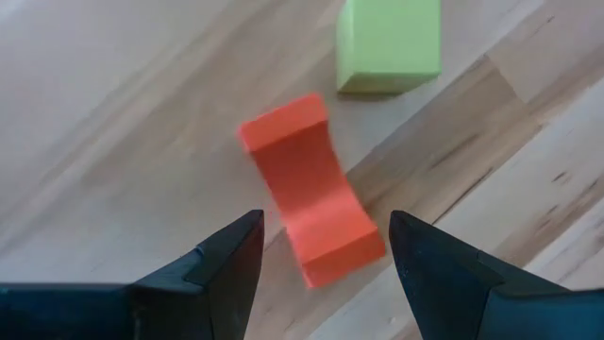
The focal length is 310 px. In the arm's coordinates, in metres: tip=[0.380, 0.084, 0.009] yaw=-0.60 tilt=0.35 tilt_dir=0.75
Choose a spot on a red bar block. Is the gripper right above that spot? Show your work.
Red bar block: pixel (330, 227)
Spot straight below the gripper: (331, 224)
Offset right in the image ≈ 0.000 m
Offset up in the image ≈ -0.001 m
Image right, in the arm's axes = (cos(yaw), sin(yaw)) = (cos(-0.60), sin(-0.60)) = (0.825, -0.565)
Image up, in the arm's axes = (-sin(yaw), cos(yaw)) = (0.565, 0.825)
Move = offset right · image right + offset up · image up = 0.000 · (0.825, -0.565) + (-0.001) · (0.565, 0.825) = (-0.001, -0.001) m
Target = tip + move = (0.380, 0.084) + (-0.001, -0.001) = (0.379, 0.083) m
Distance to move = √((-0.001)² + (-0.001)²) = 0.001 m
Lined up (within 0.02 m)? 0.001 < 0.02, so yes
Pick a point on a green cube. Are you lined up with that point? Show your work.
Green cube: pixel (389, 28)
Spot straight below the gripper: (331, 224)
Offset right in the image ≈ 0.018 m
Offset up in the image ≈ 0.067 m
Image right, in the arm's axes = (cos(yaw), sin(yaw)) = (cos(-0.60), sin(-0.60)) = (0.825, -0.565)
Image up, in the arm's axes = (-sin(yaw), cos(yaw)) = (0.565, 0.825)
Move = offset right · image right + offset up · image up = 0.018 · (0.825, -0.565) + 0.067 · (0.565, 0.825) = (0.053, 0.045) m
Target = tip + move = (0.380, 0.084) + (0.053, 0.045) = (0.433, 0.129) m
Distance to move = √(0.053² + 0.045²) = 0.070 m
Lined up (within 0.02 m)? 0.070 ≥ 0.02, so no
